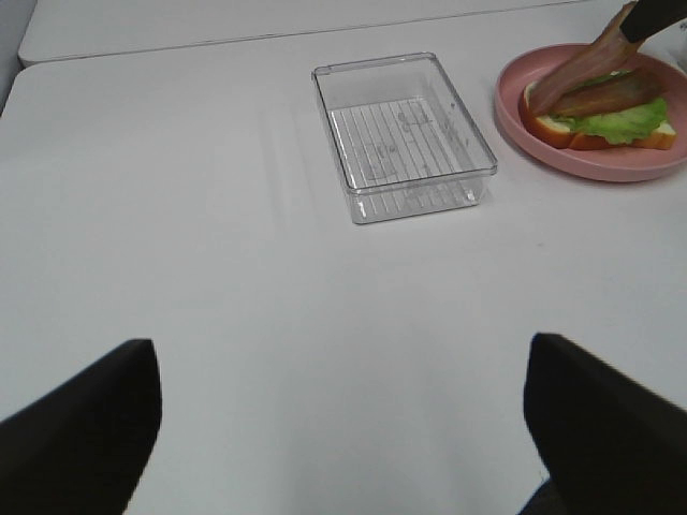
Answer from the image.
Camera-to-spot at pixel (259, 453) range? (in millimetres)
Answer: 347
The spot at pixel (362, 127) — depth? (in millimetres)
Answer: 567
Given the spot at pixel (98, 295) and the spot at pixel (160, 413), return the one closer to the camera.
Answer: spot at pixel (160, 413)
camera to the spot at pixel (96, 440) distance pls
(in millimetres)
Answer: 92
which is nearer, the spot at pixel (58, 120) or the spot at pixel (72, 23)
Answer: spot at pixel (58, 120)
